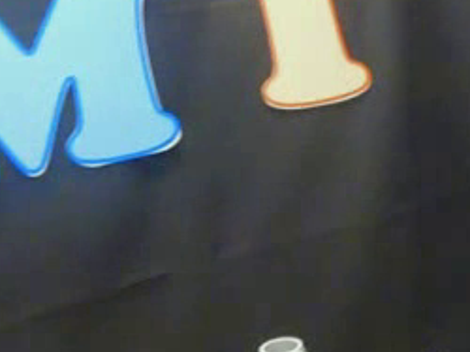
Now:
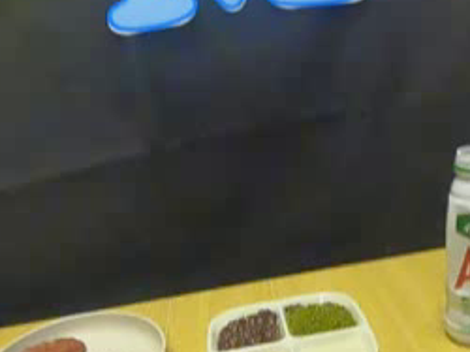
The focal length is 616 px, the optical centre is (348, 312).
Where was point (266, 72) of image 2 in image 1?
[78, 238]
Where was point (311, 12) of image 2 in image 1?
[118, 167]
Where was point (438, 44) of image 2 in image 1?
[259, 184]
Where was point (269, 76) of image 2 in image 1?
[82, 242]
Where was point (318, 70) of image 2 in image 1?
[130, 228]
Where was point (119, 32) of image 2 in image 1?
out of view
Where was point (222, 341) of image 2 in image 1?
out of view
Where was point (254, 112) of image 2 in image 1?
[69, 280]
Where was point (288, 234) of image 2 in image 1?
out of view
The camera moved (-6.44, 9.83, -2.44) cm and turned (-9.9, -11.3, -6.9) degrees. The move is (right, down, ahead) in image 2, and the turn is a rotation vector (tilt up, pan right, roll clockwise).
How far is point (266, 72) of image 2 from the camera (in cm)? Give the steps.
Same point in image 1: (78, 238)
Lens distortion: too large to triangulate
Estimated depth ≈ 74.4 cm
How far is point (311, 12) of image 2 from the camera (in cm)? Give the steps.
Same point in image 1: (118, 167)
Lens distortion: too large to triangulate
Estimated depth ≈ 72.5 cm
